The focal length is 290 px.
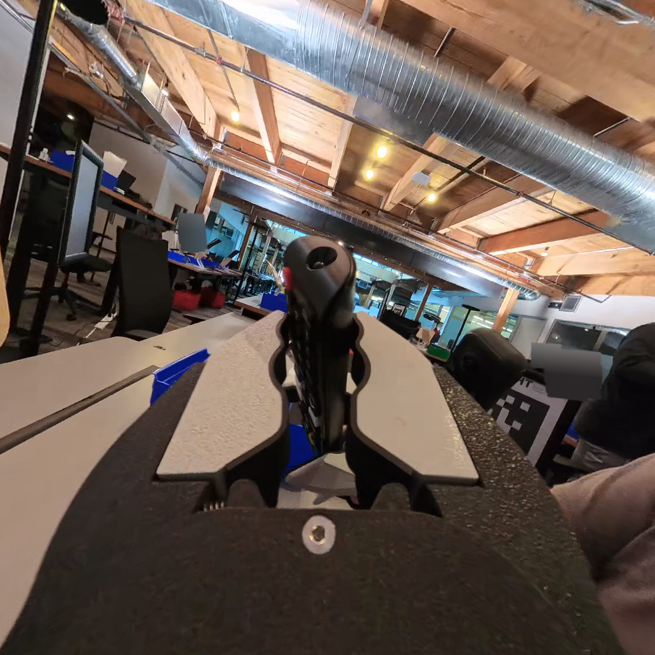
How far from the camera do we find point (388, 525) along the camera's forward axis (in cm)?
5.0

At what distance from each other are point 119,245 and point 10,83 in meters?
5.082

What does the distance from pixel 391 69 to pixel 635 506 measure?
2.681 metres

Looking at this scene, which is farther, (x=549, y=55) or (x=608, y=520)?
(x=549, y=55)

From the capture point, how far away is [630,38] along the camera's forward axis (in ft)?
5.860

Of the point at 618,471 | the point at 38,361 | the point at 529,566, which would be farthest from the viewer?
the point at 38,361

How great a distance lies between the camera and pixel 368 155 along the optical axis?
16.014 ft

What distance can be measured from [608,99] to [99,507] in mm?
3141

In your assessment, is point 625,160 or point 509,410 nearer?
point 509,410

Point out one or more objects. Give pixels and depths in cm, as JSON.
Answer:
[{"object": "person", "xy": [641, 390], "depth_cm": 115.4}, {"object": "black remote", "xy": [320, 271], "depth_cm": 10.1}]

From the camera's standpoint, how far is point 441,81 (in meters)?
2.099

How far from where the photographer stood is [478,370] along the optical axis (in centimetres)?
21.2

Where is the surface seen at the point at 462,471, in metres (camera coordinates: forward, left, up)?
(0.064, -0.030, -0.032)

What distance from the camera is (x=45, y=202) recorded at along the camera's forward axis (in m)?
2.345

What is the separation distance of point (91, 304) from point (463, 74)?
12.302ft

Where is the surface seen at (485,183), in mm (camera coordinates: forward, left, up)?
(4503, -2400, 2174)

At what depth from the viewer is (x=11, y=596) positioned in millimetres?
216

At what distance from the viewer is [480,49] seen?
101.56 inches
